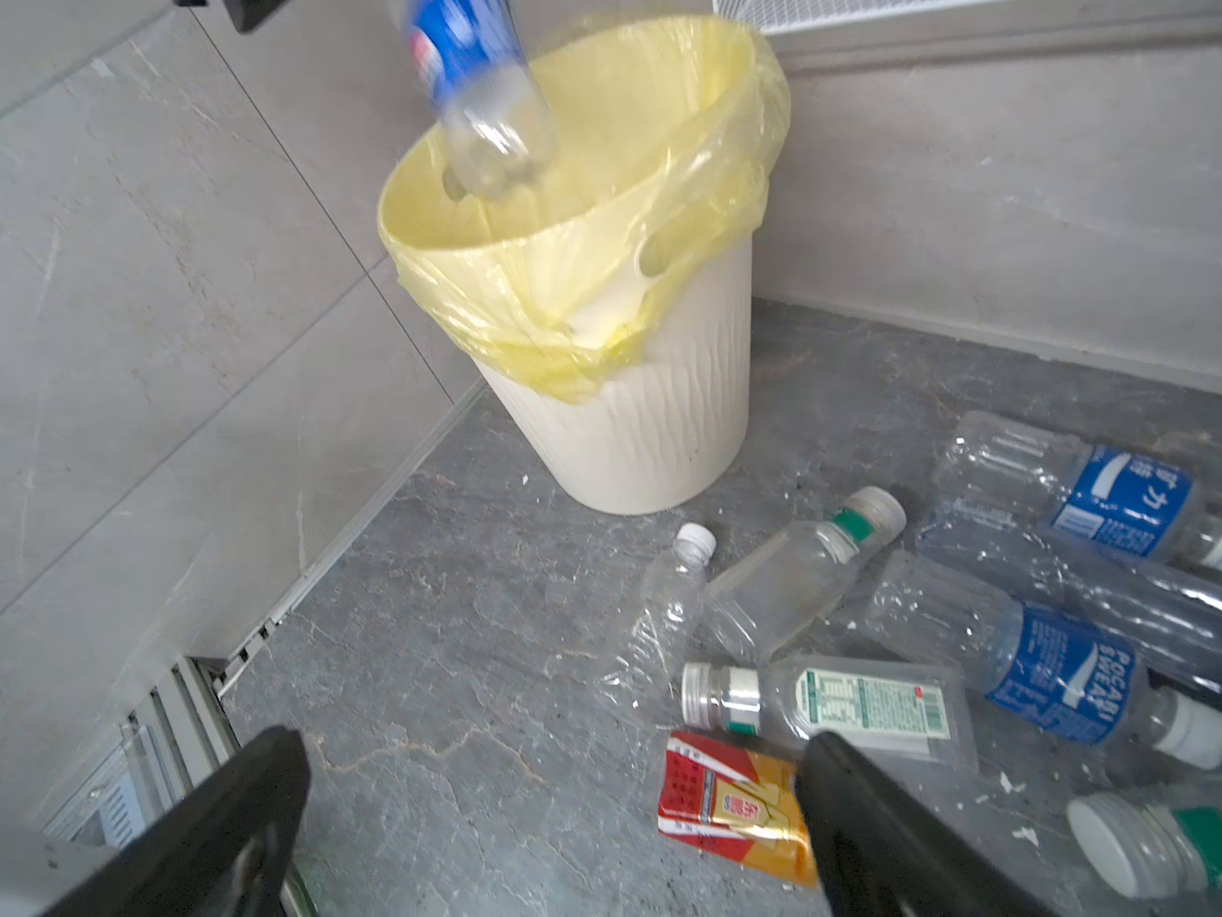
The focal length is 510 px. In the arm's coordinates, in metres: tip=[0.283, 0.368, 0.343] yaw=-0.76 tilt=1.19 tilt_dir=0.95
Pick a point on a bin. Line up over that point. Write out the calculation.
Bin: pixel (644, 429)
Spot straight below the gripper: (710, 871)
Error right in the image ≈ 0.011 m, ignoring height (the point only appears left of the landing spot because of the viewpoint)
Error up in the image ≈ 0.248 m
Image right, in the arm's axes = (cos(yaw), sin(yaw)) = (cos(-0.76), sin(-0.76)) = (0.725, -0.689)
Image up, in the arm's axes = (-sin(yaw), cos(yaw)) = (0.689, 0.725)
Move = error right × image right + error up × image up = 0.011 × (0.725, -0.689) + 0.248 × (0.689, 0.725) = (0.179, 0.172) m
New position = tip + move = (0.283, 0.368) + (0.179, 0.172) = (0.462, 0.540) m
Distance to move = √(0.179² + 0.172²) = 0.248 m
Lined up before the move (within 0.02 m)? 0.248 ≥ 0.02, so no
